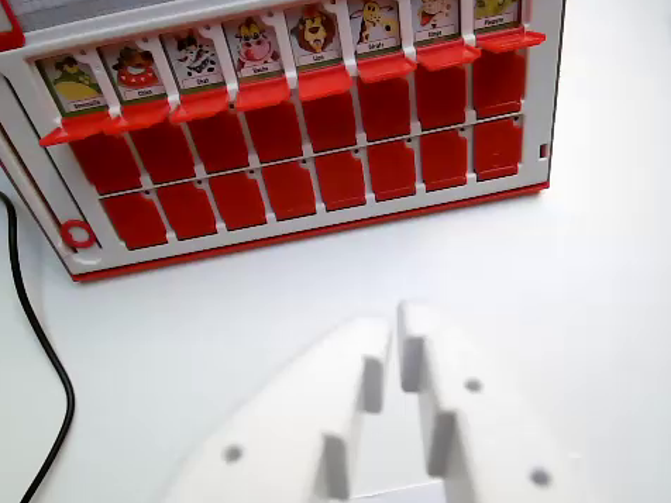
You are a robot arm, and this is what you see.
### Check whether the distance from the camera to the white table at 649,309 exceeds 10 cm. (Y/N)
Y

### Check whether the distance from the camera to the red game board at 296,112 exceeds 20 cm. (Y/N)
Y

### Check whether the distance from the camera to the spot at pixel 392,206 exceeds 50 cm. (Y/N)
N

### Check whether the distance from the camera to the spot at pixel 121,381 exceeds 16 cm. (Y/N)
Y

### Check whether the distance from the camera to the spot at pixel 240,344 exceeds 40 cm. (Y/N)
N

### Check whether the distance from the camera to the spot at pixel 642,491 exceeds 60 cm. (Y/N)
N

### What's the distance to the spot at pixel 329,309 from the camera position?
The z-distance from the camera to the spot at pixel 329,309 is 29.7 cm.

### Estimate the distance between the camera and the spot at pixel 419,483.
The depth of the spot at pixel 419,483 is 25.5 cm.

